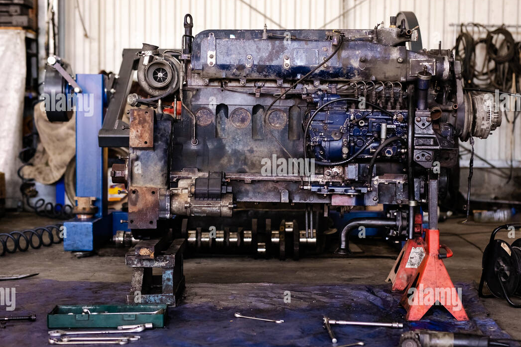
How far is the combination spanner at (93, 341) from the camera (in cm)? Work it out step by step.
Edges: (48, 341), (128, 341)
Actual span parallel to the image plane ≈ 38.6 cm
Span in the image = 128 − 48 = 80 px
Focal length ≈ 560 px
Depth = focal length × actual span / span in the image = 560 × 38.6 / 80 = 270.2 cm
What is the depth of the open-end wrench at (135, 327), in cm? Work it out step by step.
Edges: (117, 329), (153, 326)
Actual span parallel to the image plane ≈ 18.0 cm
Span in the image = √((153 − 117)² + (329 − 326)²) = 36 px
Depth = focal length × actual span / span in the image = 560 × 18.0 / 36 = 280.0 cm
